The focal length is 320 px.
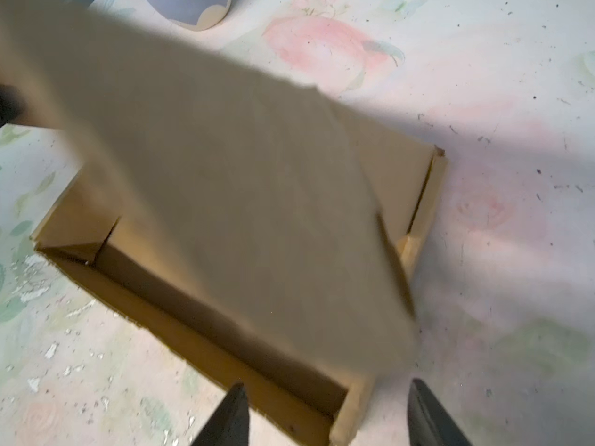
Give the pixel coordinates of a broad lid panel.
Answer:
[230,193]

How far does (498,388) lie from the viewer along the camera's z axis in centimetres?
18.2

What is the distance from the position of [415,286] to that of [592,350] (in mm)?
103

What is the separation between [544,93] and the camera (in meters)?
0.25

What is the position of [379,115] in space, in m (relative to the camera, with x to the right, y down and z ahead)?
(0.077, -0.094, 0.289)

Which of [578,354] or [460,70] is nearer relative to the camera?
[578,354]

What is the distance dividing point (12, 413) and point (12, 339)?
6.2cm

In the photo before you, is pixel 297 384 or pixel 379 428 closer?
pixel 379 428

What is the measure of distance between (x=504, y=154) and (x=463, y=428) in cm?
18.3

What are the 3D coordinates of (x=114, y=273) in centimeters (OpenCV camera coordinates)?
(-16.4, 4.2, 30.2)

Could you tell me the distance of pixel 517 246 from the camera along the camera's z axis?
20.9cm

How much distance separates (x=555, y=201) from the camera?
21.2 cm

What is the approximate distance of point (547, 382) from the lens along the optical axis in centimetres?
17.6

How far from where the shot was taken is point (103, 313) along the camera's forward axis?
0.960ft

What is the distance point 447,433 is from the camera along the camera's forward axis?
0.07 m

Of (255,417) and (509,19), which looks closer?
(255,417)

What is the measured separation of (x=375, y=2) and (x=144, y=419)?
43.8 centimetres

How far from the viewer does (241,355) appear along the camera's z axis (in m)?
0.24
